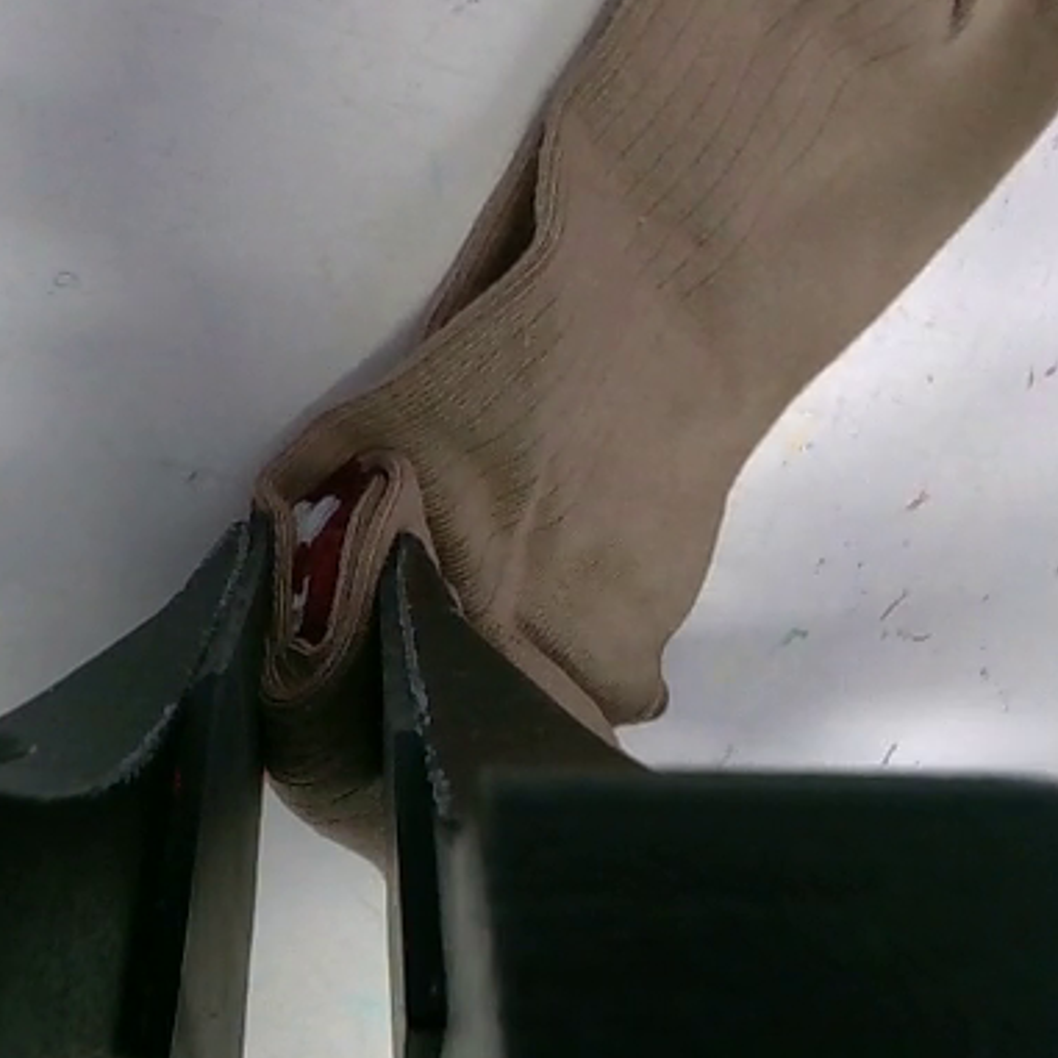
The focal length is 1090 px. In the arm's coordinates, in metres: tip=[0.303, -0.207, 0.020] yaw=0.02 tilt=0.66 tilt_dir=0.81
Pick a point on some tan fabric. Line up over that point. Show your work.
Tan fabric: at (865, 6)
Where the gripper would land: (333, 552)
Error right in the picture ≈ 0.091 m
Error up in the picture ≈ 0.067 m
Picture right, in the arm's axes = (cos(yaw), sin(yaw)) = (cos(0.02), sin(0.02)) = (1.000, 0.020)
Picture up, in the arm's axes = (-sin(yaw), cos(yaw)) = (-0.020, 1.000)
Move = error right × picture right + error up × picture up = 0.091 × (1.000, 0.020) + 0.067 × (-0.020, 1.000) = (0.090, 0.069) m
Goal = tip + move = (0.303, -0.207) + (0.090, 0.069) = (0.393, -0.138) m
Distance to move = √(0.090² + 0.069²) = 0.113 m
Already lined up (within 0.02 m)? 0.113 ≥ 0.02, so no
